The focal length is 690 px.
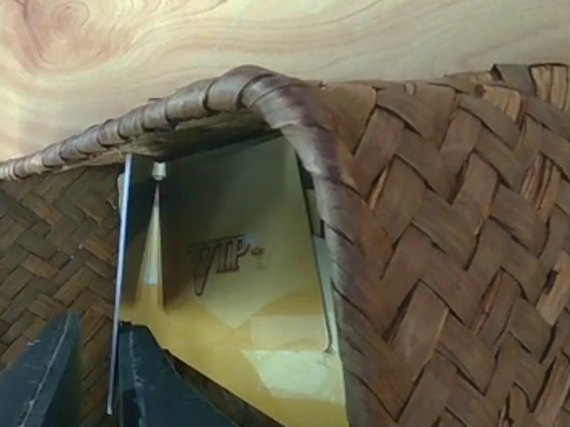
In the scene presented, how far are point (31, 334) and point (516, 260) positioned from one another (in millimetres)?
152

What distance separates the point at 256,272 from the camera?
0.189m

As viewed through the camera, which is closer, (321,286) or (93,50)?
(321,286)

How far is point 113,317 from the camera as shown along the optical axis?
23.4 centimetres

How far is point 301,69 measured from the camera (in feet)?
0.655

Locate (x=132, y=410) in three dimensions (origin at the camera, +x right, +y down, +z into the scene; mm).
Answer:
(-21, 27, 91)

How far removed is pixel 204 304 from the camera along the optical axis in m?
0.206

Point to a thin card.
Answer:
(124,252)

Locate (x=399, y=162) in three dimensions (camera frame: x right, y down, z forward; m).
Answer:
(0.015, -0.007, 0.105)

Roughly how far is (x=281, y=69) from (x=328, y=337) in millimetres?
79

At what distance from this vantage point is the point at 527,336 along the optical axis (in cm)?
12.3

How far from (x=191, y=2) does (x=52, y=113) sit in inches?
4.37

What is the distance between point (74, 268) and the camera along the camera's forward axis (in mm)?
226

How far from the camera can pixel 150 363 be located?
11.1 centimetres

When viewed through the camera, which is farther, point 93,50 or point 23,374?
point 93,50

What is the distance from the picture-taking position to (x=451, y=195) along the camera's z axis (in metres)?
0.112

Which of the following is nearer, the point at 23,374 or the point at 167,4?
the point at 23,374

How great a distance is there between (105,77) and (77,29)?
2.9 cm
